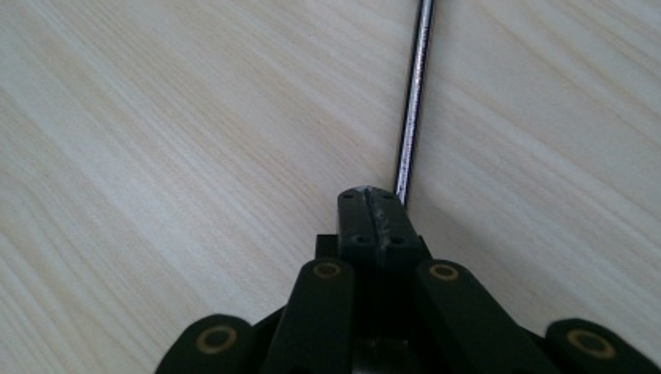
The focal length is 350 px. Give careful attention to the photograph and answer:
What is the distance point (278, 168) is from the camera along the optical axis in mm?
126

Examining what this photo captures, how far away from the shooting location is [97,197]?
0.134 meters

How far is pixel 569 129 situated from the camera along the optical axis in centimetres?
11.4

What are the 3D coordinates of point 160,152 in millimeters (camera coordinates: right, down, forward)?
(-65, -13, 132)

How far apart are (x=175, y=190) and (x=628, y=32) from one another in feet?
0.552

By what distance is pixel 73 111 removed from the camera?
140 millimetres

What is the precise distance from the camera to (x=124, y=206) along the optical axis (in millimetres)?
132

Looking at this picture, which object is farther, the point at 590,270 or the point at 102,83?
the point at 102,83

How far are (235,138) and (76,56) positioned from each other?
81mm

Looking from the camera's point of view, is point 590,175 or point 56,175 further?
point 56,175

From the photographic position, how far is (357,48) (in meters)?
0.128

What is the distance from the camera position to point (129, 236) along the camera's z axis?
0.426 feet

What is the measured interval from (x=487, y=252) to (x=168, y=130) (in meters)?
0.124

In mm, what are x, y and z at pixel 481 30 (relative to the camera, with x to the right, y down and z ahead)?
(54, -56, 122)

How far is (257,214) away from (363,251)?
6.0cm

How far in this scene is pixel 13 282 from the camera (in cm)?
13.4

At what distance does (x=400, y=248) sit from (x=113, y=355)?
118 mm

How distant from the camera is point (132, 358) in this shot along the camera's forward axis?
0.405ft

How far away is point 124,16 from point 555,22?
0.167 meters

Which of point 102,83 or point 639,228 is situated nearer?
point 639,228

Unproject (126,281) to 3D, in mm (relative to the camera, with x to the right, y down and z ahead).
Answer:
(-76, 35, 128)
